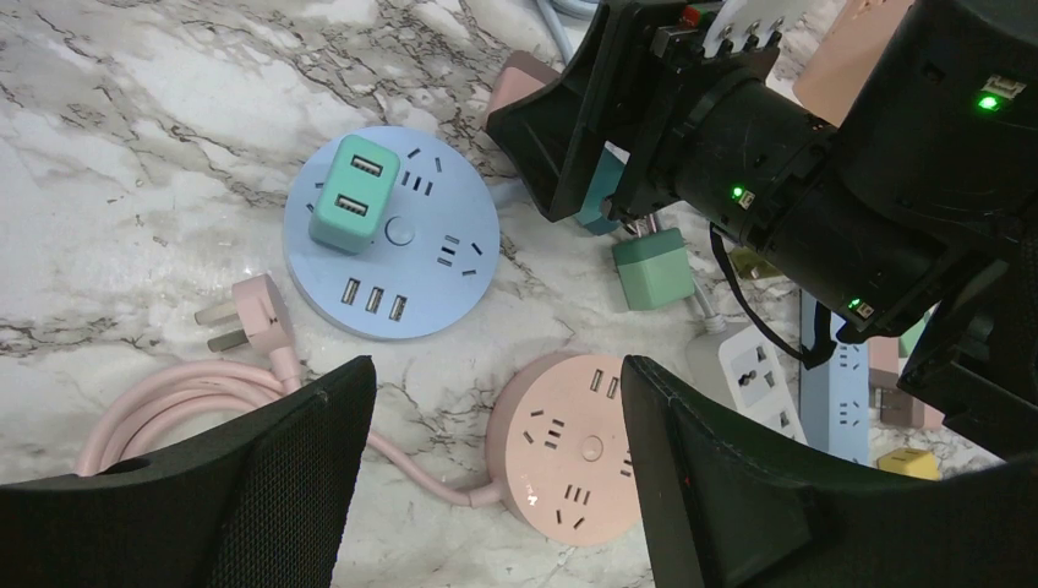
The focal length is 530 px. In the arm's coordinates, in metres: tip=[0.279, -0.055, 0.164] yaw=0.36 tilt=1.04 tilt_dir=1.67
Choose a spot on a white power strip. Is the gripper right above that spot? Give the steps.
White power strip: at (733, 358)
Where the gripper would land: (391, 361)
Error right in the picture ≈ 0.215 m
Error up in the picture ≈ 0.001 m
Picture right, in the arm's axes = (cos(yaw), sin(yaw)) = (cos(0.36), sin(0.36)) = (0.936, 0.352)
Picture up, in the arm's axes = (-sin(yaw), cos(yaw)) = (-0.352, 0.936)
Move = error right · picture right + error up · picture up = 0.215 · (0.936, 0.352) + 0.001 · (-0.352, 0.936) = (0.201, 0.077) m
Target = tip + move = (0.279, -0.055) + (0.201, 0.077) = (0.480, 0.022) m
Distance to move = √(0.201² + 0.077²) = 0.215 m
Lined up (within 0.02 m)? 0.215 ≥ 0.02, so no
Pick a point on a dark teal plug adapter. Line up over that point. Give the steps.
Dark teal plug adapter: at (365, 164)
Where the gripper would land: (391, 361)
Error right in the picture ≈ -0.027 m
Error up in the picture ≈ 0.082 m
Picture right, in the arm's axes = (cos(yaw), sin(yaw)) = (cos(0.36), sin(0.36)) = (0.936, 0.352)
Picture up, in the arm's axes = (-sin(yaw), cos(yaw)) = (-0.352, 0.936)
Move = error right · picture right + error up · picture up = -0.027 · (0.936, 0.352) + 0.082 · (-0.352, 0.936) = (-0.054, 0.067) m
Target = tip + move = (0.279, -0.055) + (-0.054, 0.067) = (0.225, 0.012) m
Distance to move = √((-0.054)² + 0.067²) = 0.086 m
Already lined up (within 0.02 m)? 0.086 ≥ 0.02, so no
